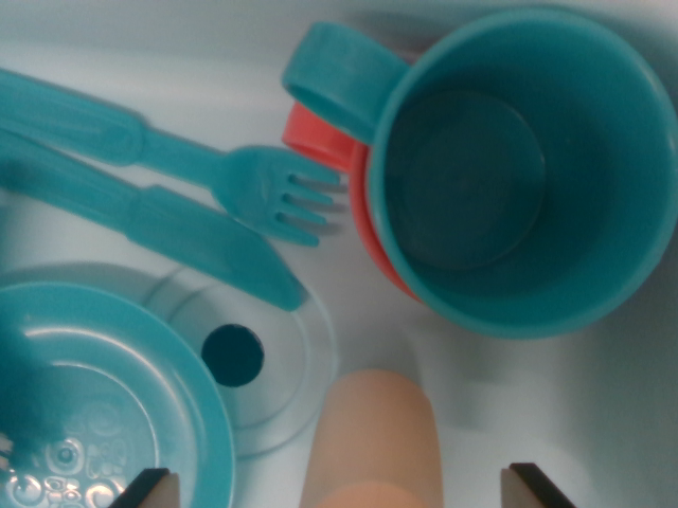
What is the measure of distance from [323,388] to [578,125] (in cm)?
9.7

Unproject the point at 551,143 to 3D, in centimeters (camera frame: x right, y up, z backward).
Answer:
(4.8, 2.7, -15.0)

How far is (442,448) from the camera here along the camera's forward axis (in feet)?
0.607

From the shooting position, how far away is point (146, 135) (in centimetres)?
17.9

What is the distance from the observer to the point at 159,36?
157 millimetres

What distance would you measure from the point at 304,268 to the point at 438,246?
0.132ft

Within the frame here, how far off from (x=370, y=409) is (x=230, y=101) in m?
0.092

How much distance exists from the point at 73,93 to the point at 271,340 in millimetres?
88

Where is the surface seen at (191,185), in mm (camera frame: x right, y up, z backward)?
(-42, 21, -180)

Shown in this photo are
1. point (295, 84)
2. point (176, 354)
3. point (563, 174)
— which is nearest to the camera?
point (295, 84)

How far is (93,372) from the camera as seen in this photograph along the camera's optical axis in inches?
7.15

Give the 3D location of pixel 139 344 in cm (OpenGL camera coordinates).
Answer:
(-5.6, -2.3, -17.8)

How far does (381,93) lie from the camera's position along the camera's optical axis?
0.366 feet

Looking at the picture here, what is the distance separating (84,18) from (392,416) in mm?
114

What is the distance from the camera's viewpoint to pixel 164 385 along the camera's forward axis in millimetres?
179

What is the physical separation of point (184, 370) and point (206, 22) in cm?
9.0

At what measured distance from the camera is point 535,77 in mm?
134

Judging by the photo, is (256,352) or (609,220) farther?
(256,352)

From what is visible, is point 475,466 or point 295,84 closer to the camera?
point 295,84

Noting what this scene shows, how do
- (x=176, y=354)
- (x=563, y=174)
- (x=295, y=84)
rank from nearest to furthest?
1. (x=295, y=84)
2. (x=563, y=174)
3. (x=176, y=354)

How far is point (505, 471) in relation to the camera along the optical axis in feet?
0.468

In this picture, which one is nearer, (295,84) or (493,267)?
(295,84)

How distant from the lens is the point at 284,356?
18.5cm
